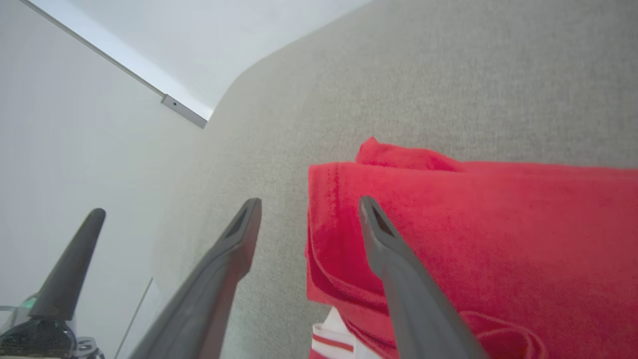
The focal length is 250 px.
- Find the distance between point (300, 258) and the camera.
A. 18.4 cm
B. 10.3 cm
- A. 18.4 cm
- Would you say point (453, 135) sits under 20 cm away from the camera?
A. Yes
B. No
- A. Yes
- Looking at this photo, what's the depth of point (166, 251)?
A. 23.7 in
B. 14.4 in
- B. 14.4 in
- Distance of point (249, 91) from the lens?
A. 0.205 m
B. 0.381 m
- B. 0.381 m
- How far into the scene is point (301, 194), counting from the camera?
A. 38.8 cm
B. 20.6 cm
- B. 20.6 cm
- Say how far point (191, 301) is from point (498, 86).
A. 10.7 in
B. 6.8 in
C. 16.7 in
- B. 6.8 in
